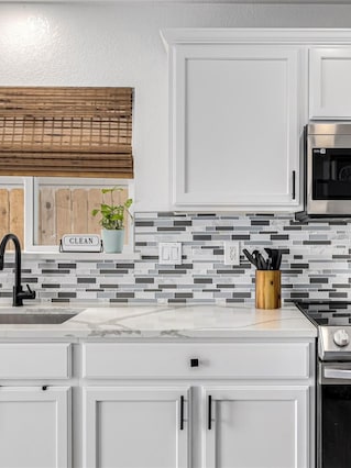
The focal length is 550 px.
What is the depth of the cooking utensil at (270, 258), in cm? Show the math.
Endpoints: (269, 248), (272, 269)
Real span: about 10.1 cm
Apparent span = sqrt((272 - 269)^2 + (269 - 248)^2) = 21 px
Distance from the camera = focal length * real span / apparent span = 550 * 10.1 / 21 = 264.5 cm
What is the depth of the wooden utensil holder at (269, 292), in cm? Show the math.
Endpoints: (267, 269), (267, 310)
Real span: about 18.3 cm
Apparent span = 310 - 269 = 41 px
Distance from the camera = focal length * real span / apparent span = 550 * 18.3 / 41 = 245.5 cm
